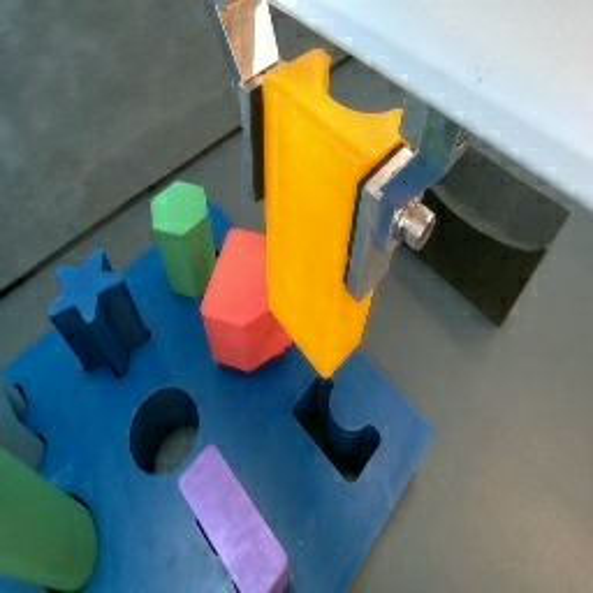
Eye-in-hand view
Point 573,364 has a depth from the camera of 30.0 cm.
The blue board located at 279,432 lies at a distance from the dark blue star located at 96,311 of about 12.1 cm.
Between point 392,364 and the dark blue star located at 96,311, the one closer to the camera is the dark blue star located at 96,311.
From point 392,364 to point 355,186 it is 21.2 cm.
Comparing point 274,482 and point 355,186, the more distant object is point 274,482.
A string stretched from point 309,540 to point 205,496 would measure 7.0 cm.
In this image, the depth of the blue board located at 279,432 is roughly 22.5 cm.
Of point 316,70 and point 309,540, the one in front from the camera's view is point 316,70.
